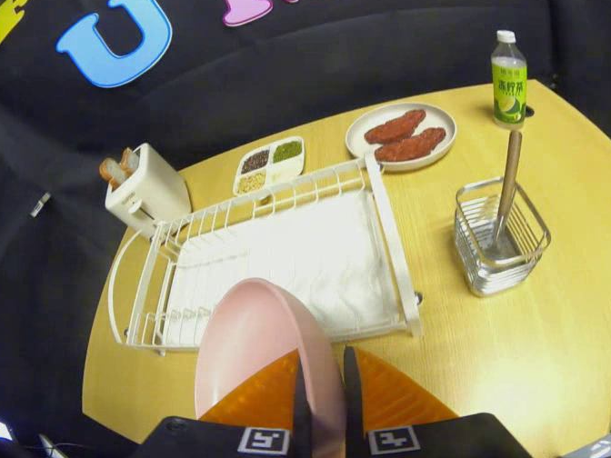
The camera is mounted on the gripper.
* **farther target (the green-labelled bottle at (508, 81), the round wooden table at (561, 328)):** green-labelled bottle
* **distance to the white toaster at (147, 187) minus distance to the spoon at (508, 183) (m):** 0.27
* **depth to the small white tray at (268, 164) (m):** 0.60
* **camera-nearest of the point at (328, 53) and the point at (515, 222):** point at (515, 222)
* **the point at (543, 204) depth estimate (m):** 0.31
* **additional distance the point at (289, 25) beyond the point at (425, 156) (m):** 0.10
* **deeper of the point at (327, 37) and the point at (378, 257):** point at (327, 37)
